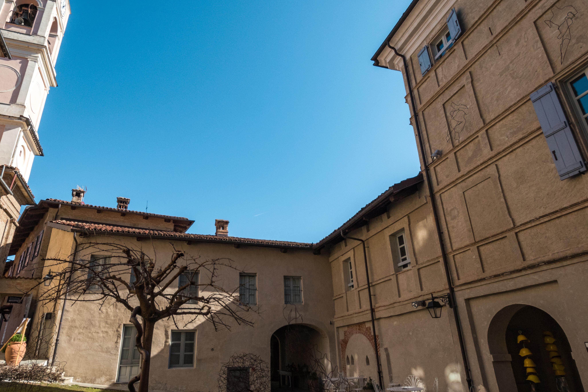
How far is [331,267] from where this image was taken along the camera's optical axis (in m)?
16.6

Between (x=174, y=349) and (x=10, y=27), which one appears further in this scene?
(x=10, y=27)

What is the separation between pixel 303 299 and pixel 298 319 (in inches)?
32.1

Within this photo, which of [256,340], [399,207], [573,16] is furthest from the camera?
[256,340]

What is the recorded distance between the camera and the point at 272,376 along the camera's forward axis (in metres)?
18.3

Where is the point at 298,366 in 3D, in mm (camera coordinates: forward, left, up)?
(17070, -153, -7710)

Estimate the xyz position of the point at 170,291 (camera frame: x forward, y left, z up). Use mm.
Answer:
(14429, 4819, -3714)

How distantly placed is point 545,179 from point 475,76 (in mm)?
3473

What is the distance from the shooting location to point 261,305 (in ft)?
49.3

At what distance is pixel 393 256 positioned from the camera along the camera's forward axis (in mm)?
12220

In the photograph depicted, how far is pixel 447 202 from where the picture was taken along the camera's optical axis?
1031 centimetres

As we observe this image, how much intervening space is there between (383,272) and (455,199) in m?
3.72

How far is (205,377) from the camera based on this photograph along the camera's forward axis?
1346 cm

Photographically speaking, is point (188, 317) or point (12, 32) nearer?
point (188, 317)

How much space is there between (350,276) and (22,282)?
51.7 ft

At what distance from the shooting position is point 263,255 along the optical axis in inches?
623

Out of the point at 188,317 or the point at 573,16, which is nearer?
the point at 573,16

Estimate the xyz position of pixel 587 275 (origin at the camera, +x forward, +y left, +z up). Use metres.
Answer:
(6.85, -5.04, -1.39)

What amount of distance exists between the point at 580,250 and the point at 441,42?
24.3 ft

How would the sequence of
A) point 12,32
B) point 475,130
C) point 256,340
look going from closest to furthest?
1. point 475,130
2. point 256,340
3. point 12,32

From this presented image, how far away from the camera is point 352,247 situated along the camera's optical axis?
580 inches

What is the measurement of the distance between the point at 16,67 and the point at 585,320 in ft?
105

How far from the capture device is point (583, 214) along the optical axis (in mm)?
7118
